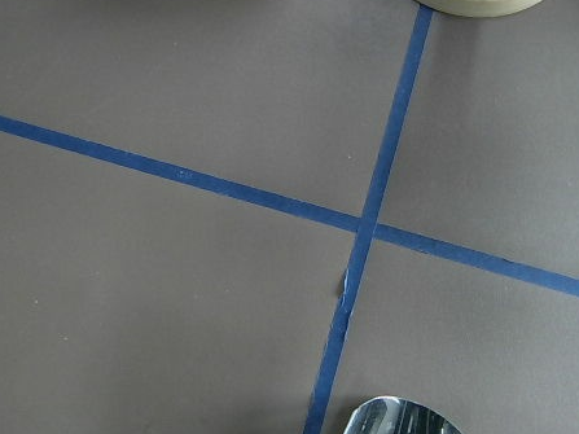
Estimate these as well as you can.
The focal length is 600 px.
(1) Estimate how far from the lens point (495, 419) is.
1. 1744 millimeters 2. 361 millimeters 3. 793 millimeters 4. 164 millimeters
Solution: 2. 361 millimeters
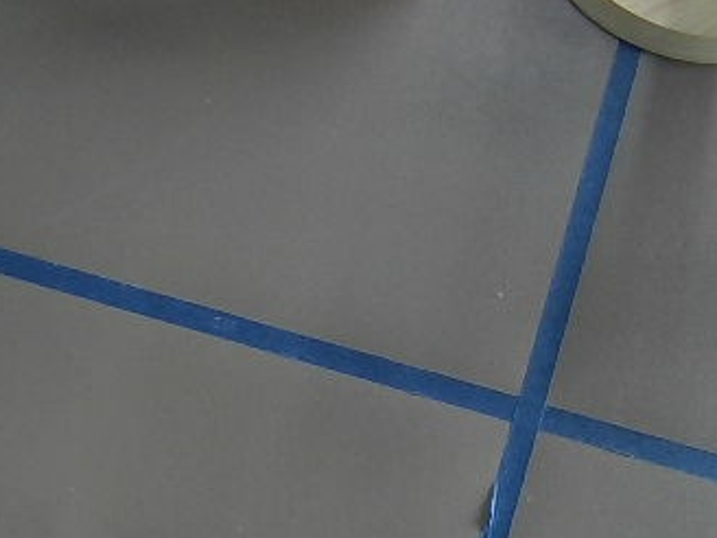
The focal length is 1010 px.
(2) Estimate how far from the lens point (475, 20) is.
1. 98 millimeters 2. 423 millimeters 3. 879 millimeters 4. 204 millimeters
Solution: 2. 423 millimeters
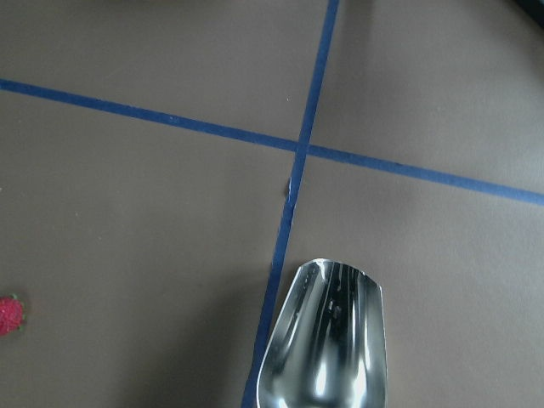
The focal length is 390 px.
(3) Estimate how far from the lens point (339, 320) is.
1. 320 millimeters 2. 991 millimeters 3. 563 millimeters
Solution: 1. 320 millimeters
